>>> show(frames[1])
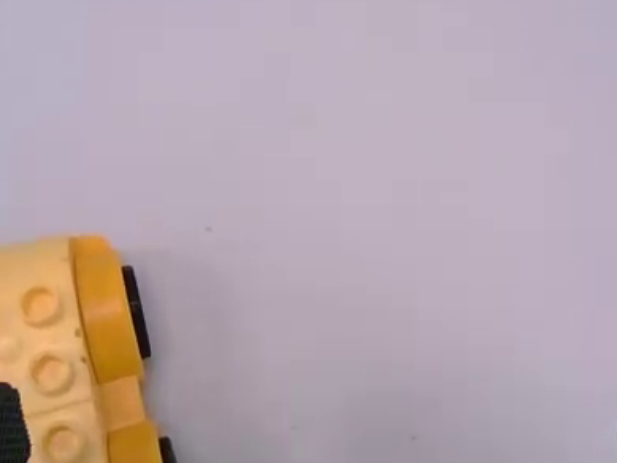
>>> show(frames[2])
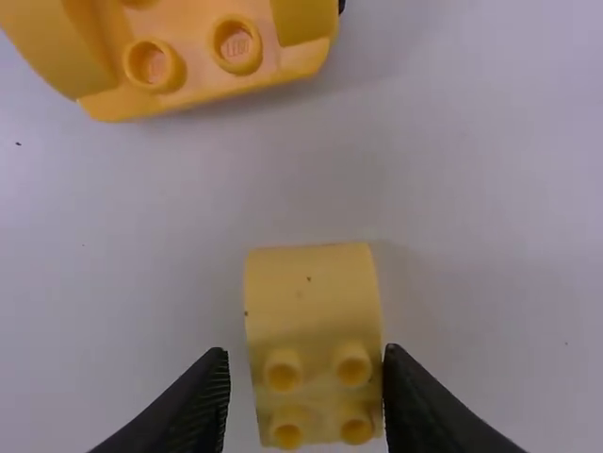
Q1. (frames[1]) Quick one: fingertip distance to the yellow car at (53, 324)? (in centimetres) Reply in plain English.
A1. The distance separating the yellow car at (53, 324) from the fingertips is 7.9 centimeters.

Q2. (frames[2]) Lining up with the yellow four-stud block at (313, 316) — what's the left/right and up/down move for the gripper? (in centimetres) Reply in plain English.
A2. To line the gripper up with the yellow four-stud block at (313, 316), it should move 0.2 centimeters right and 1.9 centimeters up.

